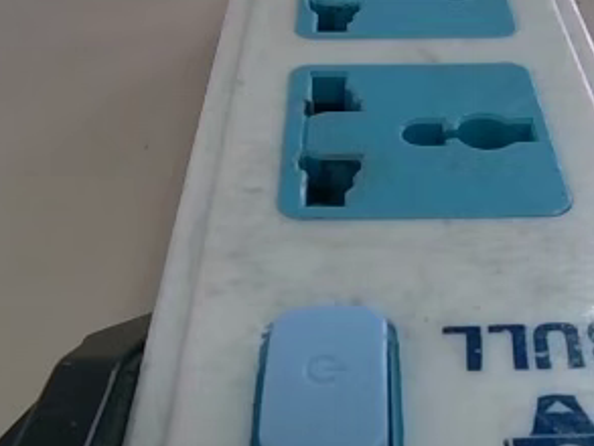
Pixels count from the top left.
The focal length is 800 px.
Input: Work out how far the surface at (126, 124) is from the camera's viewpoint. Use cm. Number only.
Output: 16.5
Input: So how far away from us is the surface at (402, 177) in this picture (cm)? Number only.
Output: 9.0
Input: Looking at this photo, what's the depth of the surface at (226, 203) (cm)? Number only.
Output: 8.9
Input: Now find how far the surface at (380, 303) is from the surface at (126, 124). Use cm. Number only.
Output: 10.3
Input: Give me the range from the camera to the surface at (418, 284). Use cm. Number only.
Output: 7.7
